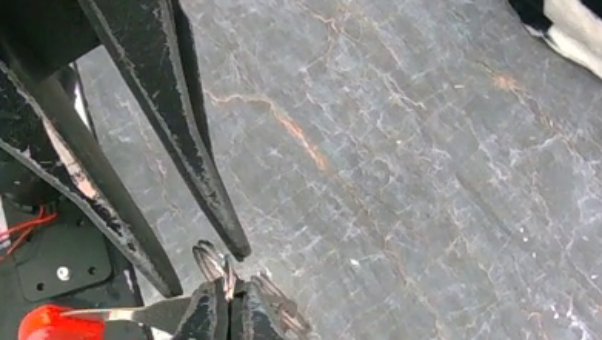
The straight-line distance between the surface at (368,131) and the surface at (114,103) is 8 inches.
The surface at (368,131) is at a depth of 21 inches.
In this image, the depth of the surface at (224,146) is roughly 21 inches.
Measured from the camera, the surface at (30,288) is 19 inches away.
